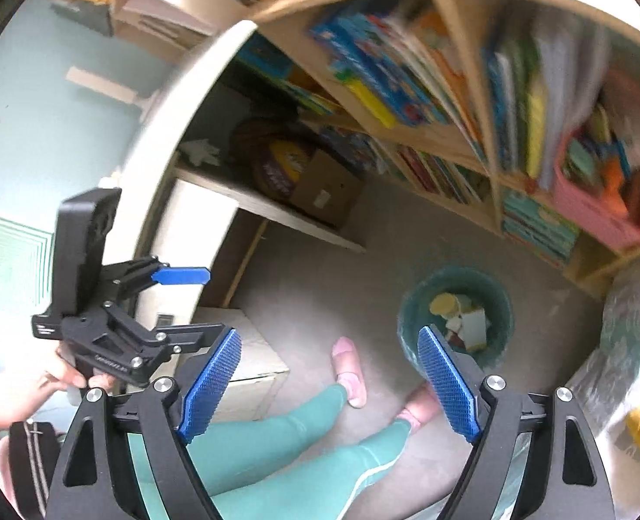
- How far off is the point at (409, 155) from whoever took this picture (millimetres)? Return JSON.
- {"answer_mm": 620}
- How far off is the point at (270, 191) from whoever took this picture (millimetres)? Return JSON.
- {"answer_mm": 798}
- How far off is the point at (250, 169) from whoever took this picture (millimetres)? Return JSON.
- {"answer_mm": 825}
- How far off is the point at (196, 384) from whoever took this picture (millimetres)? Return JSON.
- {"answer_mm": 77}
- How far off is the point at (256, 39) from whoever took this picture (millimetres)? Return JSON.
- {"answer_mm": 416}
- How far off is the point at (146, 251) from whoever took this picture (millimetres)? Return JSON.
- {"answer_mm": 381}
